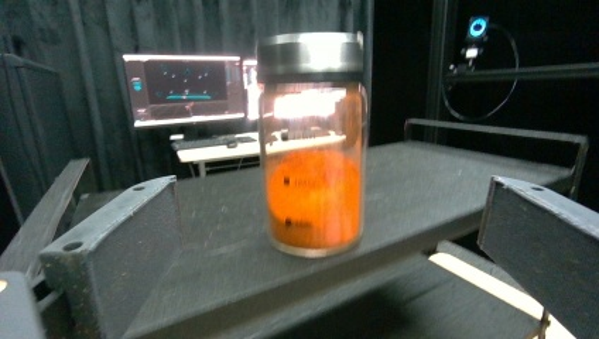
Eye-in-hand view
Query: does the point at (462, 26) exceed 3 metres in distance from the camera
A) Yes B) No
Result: B
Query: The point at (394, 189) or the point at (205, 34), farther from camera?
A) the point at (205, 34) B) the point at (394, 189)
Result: A
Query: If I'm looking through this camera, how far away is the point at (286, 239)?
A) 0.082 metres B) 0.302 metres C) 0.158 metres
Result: C
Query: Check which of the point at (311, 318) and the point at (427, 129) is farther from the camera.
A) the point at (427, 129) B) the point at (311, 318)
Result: A
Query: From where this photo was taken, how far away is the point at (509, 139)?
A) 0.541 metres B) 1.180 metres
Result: B
